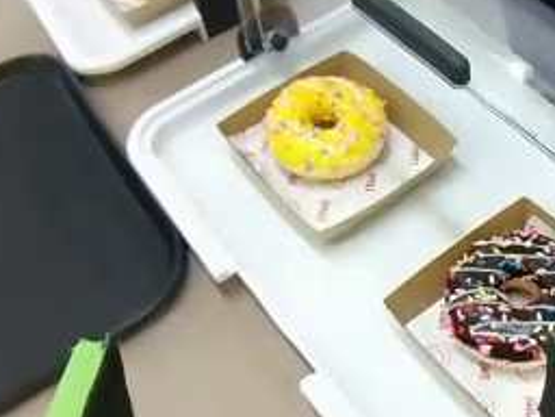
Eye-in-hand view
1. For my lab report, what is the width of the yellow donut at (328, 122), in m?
roughly 0.09 metres
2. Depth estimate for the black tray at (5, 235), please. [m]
roughly 0.58 metres
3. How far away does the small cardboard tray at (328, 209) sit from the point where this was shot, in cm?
roughly 56 centimetres
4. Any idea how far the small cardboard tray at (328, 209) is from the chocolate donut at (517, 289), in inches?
roughly 6 inches
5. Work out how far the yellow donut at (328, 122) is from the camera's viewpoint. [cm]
roughly 58 centimetres
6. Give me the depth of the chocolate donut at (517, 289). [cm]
roughly 49 centimetres
